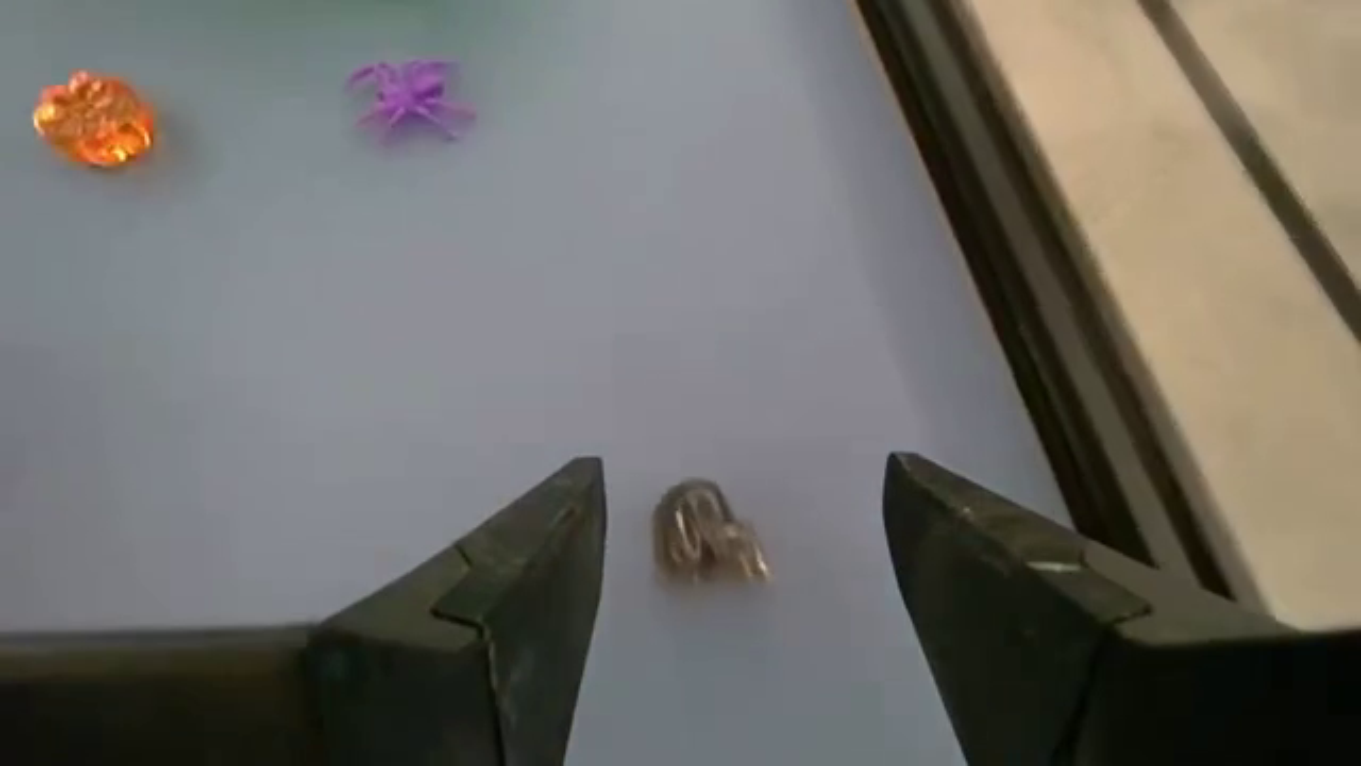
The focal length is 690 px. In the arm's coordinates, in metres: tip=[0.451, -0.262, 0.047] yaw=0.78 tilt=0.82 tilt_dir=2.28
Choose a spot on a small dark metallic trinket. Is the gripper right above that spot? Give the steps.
Small dark metallic trinket: at (709, 530)
Spot straight below the gripper: (708, 558)
Error right in the image ≈ 0.001 m
Error up in the image ≈ 0.006 m
Image right, in the arm's axes = (cos(yaw), sin(yaw)) = (cos(0.78), sin(0.78)) = (0.711, 0.703)
Image up, in the arm's axes = (-sin(yaw), cos(yaw)) = (-0.703, 0.711)
Move = error right × image right + error up × image up = 0.001 × (0.711, 0.703) + 0.006 × (-0.703, 0.711) = (-0.004, 0.005) m
New position = tip + move = (0.451, -0.262) + (-0.004, 0.005) = (0.447, -0.257) m
Length of the move = √((-0.004)² + 0.005²) = 0.006 m
Lined up (within 0.02 m)? 0.006 < 0.02, so yes
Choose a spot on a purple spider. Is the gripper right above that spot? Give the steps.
Purple spider: at (411, 94)
Spot straight below the gripper: (708, 558)
Error right in the image ≈ -0.084 m
Error up in the image ≈ 0.127 m
Image right, in the arm's axes = (cos(yaw), sin(yaw)) = (cos(0.78), sin(0.78)) = (0.711, 0.703)
Image up, in the arm's axes = (-sin(yaw), cos(yaw)) = (-0.703, 0.711)
Move = error right × image right + error up × image up = -0.084 × (0.711, 0.703) + 0.127 × (-0.703, 0.711) = (-0.149, 0.031) m
New position = tip + move = (0.451, -0.262) + (-0.149, 0.031) = (0.302, -0.231) m
Length of the move = √((-0.149)² + 0.031²) = 0.152 m
Lined up (within 0.02 m)? 0.152 ≥ 0.02, so no
